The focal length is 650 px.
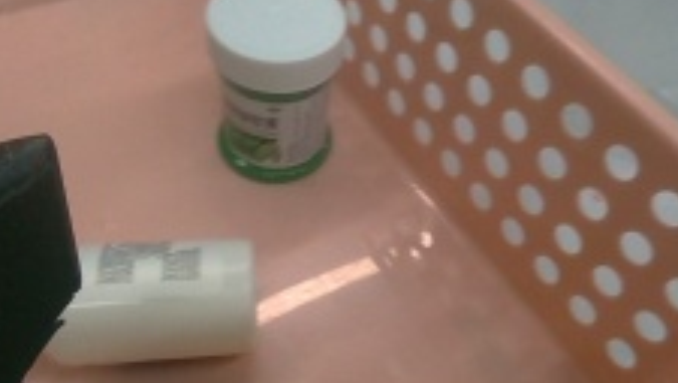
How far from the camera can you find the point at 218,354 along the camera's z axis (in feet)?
0.561

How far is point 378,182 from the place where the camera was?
223 mm

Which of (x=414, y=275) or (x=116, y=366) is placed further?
(x=414, y=275)

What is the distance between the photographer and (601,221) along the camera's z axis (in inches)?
6.31

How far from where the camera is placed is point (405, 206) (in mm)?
218

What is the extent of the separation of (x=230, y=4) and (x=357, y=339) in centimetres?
10.3

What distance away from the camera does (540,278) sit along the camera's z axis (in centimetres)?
18.7

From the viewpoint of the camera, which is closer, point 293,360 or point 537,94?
point 537,94

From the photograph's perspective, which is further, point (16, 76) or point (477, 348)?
point (16, 76)

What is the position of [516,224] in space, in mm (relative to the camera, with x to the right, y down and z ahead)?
(52, 10, 188)

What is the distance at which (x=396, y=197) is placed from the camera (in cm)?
22.0

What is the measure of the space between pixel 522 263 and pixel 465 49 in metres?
0.065

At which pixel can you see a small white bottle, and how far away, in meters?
(164,297), 0.162 meters

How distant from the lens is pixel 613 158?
0.151 m

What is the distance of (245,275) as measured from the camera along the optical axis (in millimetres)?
166

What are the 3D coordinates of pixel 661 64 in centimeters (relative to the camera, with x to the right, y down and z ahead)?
(13.9, -5.4, 27.5)

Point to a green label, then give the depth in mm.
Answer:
(275,70), 180 mm

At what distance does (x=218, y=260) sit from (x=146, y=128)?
0.266 ft

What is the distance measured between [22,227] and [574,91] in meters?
0.124
